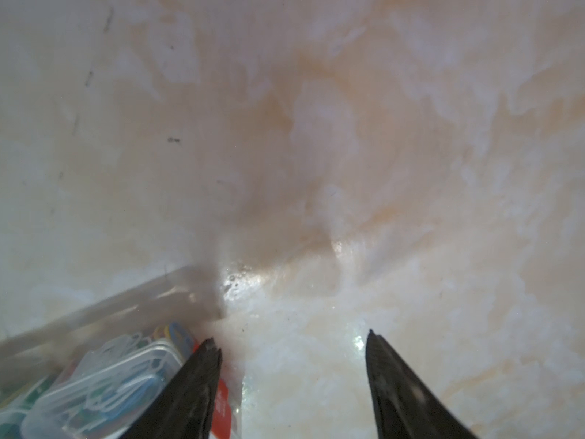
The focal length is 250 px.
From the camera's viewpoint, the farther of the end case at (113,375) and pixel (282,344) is pixel (282,344).
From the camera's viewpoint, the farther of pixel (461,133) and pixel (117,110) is pixel (461,133).
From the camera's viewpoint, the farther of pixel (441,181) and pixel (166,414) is pixel (441,181).
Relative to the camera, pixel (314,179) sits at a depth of 94 millimetres.
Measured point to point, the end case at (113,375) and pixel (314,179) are 97 millimetres apart.
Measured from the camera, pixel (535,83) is 95 millimetres away.
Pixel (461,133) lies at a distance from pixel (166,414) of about 130 millimetres.
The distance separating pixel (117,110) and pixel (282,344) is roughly 110 millimetres.
